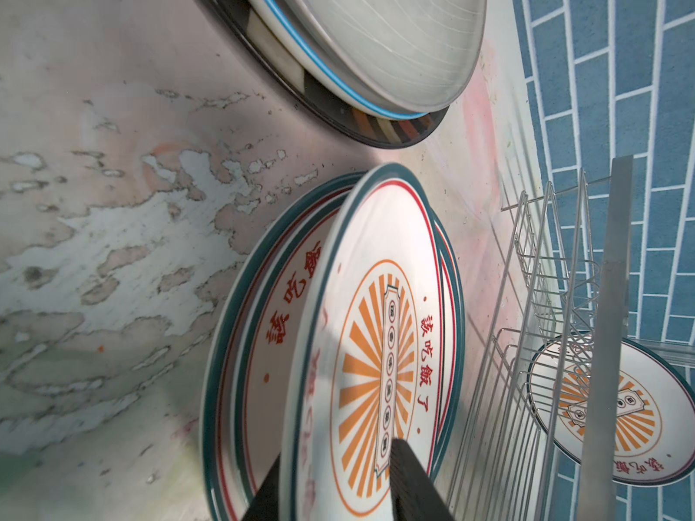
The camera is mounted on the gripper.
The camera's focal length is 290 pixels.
Q: How much up or down, in gripper terms, separates the jaws' aim from the dish rack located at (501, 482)?
1: down 31 cm
2: up 31 cm
A: 1
Q: Is the gripper to the left of the top plate located at (405, 44) in the image?
1: No
2: Yes
A: 2
Q: how far is the dish rack off the gripper centerline, left or right?
1: left 22 cm
2: right 22 cm
A: 2
Q: Figure out if the end effector must move up or down in its own image frame to point at the top plate located at (405, 44).
1: up
2: down
A: 1
